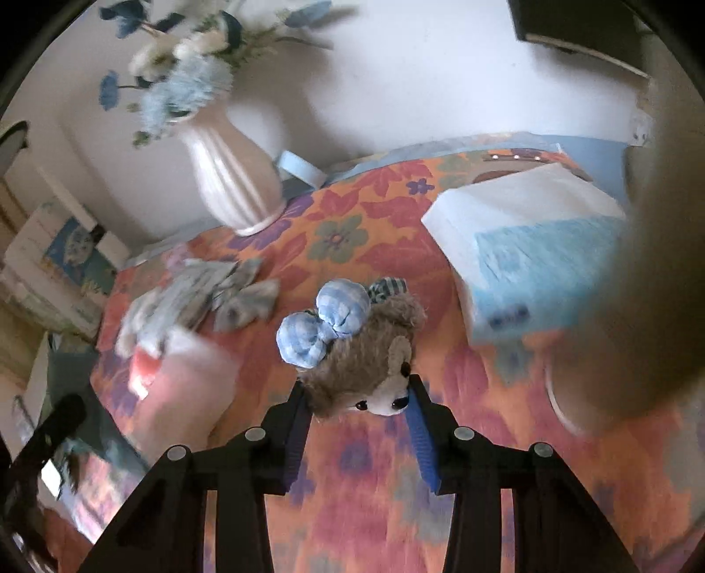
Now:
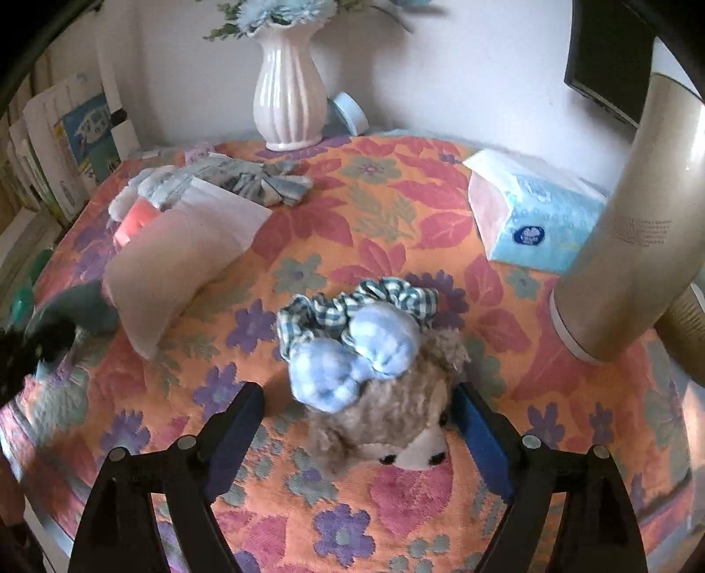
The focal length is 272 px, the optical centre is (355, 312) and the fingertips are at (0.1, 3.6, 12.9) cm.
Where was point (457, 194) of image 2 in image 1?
[432, 245]
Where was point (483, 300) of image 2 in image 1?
[462, 402]
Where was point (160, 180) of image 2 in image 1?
[147, 316]
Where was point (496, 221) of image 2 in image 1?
[468, 310]
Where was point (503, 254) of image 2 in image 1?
[484, 338]
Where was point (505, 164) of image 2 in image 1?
[469, 213]
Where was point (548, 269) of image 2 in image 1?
[545, 327]
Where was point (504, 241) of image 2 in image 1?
[480, 332]
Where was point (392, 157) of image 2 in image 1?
[357, 211]
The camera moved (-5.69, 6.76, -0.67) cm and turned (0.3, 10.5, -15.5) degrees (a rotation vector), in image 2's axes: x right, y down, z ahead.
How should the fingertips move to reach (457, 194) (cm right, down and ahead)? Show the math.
Same point in image 1: (432, 245)
Lens distortion: too large to triangulate
Estimated depth ≈ 21.4 cm
Right of the camera ≈ 9.1 cm
Down from the camera ≈ -10.6 cm
From the fingertips = (right, down, depth) − fingertips = (9.1, -10.6, 21.4) − (0.1, 3.6, 12.9) = (9.0, -14.2, 8.5) cm
Between the fingers? no
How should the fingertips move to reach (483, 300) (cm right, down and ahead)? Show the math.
Same point in image 1: (462, 402)
Lens distortion: too large to triangulate
Estimated depth ≈ 14.6 cm
Right of the camera ≈ 7.4 cm
Down from the camera ≈ -0.7 cm
From the fingertips = (right, down, depth) − fingertips = (7.4, -0.7, 14.6) − (0.1, 3.6, 12.9) = (7.3, -4.3, 1.7) cm
Between the fingers? no
